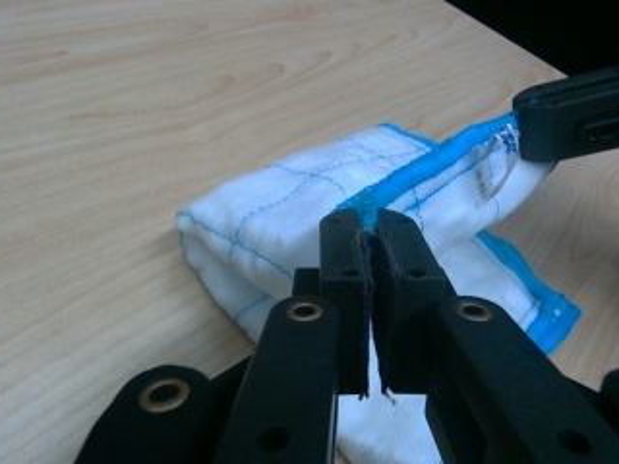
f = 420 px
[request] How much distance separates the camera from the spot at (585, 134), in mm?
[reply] I'd estimate 145 millimetres.
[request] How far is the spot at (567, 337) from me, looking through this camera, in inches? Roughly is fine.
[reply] About 8 inches.
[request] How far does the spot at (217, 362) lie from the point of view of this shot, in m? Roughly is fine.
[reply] Somewhere near 0.15 metres.
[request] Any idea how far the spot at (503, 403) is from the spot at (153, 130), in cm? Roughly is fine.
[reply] Just about 22 centimetres.
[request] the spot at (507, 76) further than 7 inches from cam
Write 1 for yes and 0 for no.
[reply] 1
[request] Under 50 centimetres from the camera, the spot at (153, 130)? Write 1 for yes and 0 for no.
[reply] 1
